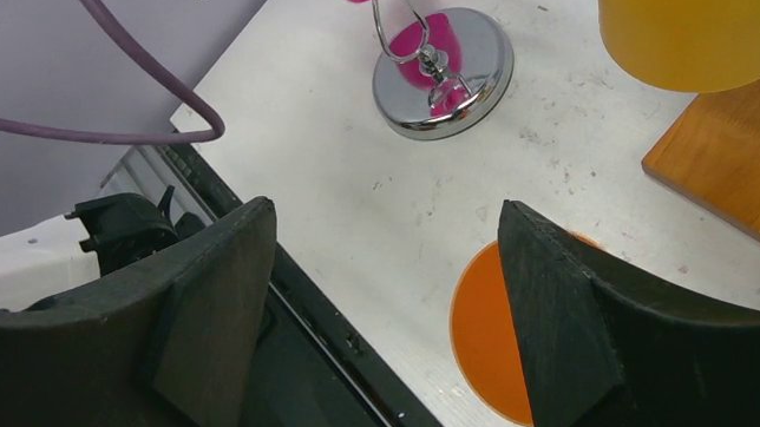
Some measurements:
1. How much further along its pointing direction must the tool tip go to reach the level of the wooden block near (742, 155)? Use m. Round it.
0.13 meters.
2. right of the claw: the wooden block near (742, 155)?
Yep.
